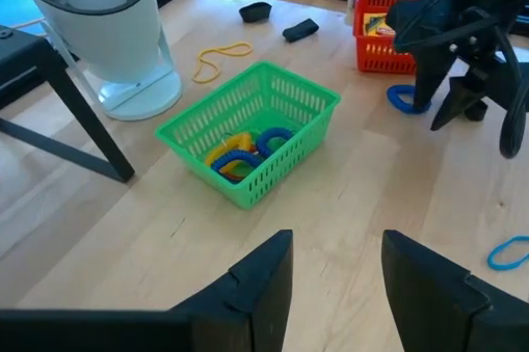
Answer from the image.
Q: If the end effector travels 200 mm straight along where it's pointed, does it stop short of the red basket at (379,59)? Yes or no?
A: Yes.
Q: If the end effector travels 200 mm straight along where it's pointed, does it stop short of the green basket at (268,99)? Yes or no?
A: Yes.
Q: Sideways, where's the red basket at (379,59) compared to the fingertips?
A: 8.7 cm right.
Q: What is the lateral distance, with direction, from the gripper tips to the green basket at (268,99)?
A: 5.5 cm left.
